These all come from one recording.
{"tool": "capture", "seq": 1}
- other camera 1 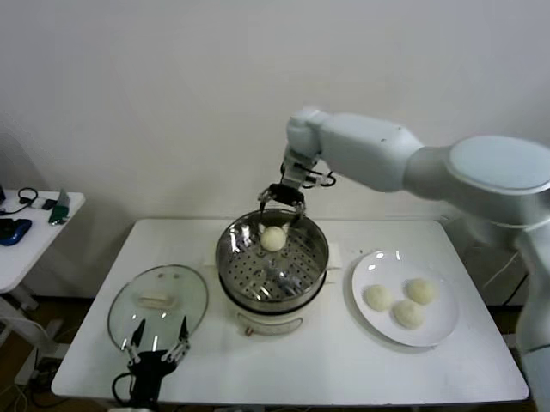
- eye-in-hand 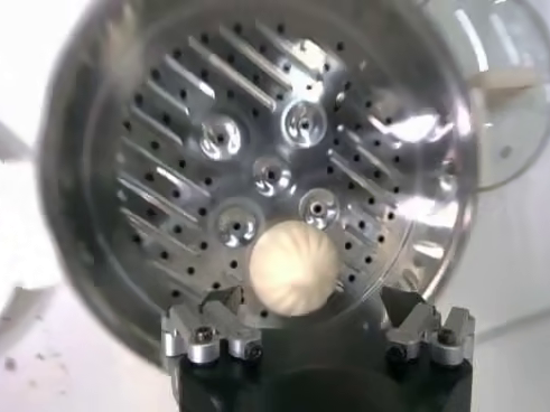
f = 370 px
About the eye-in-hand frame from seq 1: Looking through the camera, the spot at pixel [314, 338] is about 159 millimetres away.
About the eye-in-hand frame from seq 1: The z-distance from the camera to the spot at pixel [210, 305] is 177 millimetres.
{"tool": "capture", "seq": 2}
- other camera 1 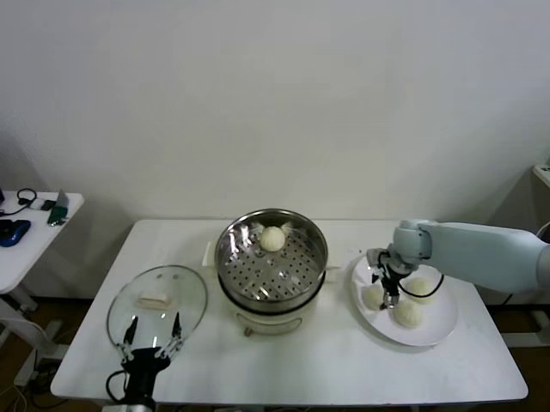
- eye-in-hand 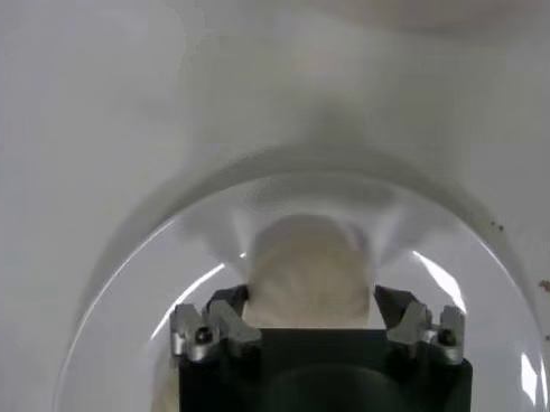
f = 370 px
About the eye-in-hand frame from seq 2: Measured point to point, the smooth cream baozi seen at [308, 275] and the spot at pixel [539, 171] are 183 millimetres apart.
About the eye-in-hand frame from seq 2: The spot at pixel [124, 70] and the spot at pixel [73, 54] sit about 33 millimetres from each other.
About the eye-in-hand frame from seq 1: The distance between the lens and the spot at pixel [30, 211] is 410 millimetres.
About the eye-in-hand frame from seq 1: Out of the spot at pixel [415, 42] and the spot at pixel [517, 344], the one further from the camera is the spot at pixel [517, 344].
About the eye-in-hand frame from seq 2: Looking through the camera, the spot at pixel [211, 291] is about 241 millimetres away.
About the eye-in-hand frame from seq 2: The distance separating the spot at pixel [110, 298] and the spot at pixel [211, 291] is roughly 59 millimetres.
